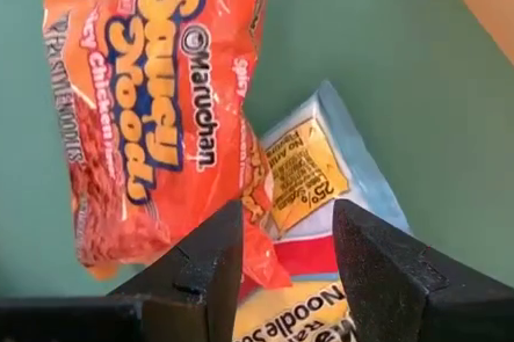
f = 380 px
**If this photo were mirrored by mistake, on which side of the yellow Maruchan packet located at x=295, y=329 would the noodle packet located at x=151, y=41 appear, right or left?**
right

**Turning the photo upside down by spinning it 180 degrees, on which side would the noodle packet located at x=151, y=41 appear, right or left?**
right

